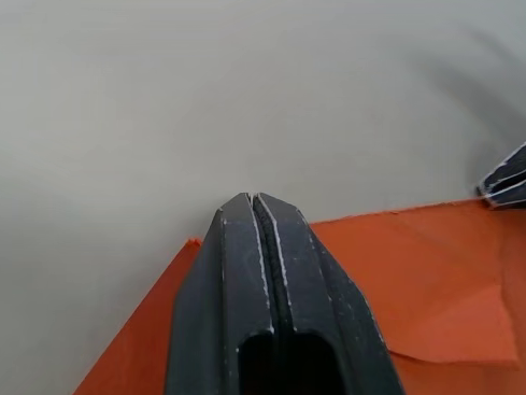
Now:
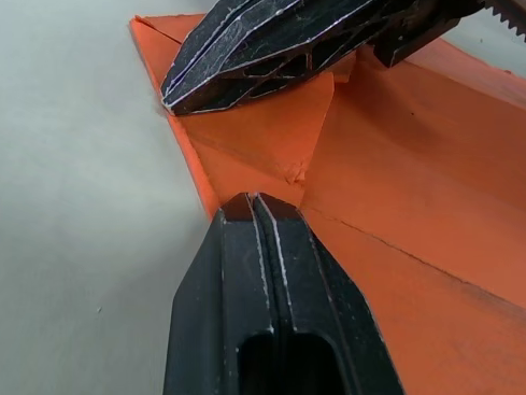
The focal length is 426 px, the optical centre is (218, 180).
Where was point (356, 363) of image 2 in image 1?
on the gripper
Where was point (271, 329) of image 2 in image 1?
on the gripper
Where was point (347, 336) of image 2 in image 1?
on the gripper
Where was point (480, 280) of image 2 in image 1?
out of view
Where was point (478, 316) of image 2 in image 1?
out of view
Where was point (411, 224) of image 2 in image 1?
out of view
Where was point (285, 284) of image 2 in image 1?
on the gripper
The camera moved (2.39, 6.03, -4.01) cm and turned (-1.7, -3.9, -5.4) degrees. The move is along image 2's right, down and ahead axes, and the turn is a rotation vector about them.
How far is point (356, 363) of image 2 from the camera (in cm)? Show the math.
Same point in image 1: it moves with the camera, so can't triangulate
Depth ≈ 5.6 cm
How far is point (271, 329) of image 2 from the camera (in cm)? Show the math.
Same point in image 1: it moves with the camera, so can't triangulate
Depth ≈ 5.8 cm
